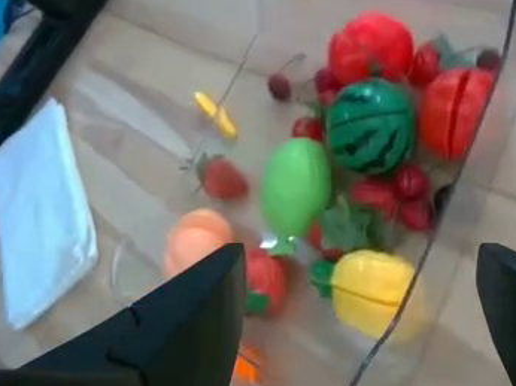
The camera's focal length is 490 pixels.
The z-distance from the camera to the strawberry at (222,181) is 38 cm.
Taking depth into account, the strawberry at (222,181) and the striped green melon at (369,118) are 14 cm apart.
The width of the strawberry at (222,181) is 4 cm.
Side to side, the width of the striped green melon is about 6 cm.
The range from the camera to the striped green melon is 30 cm.
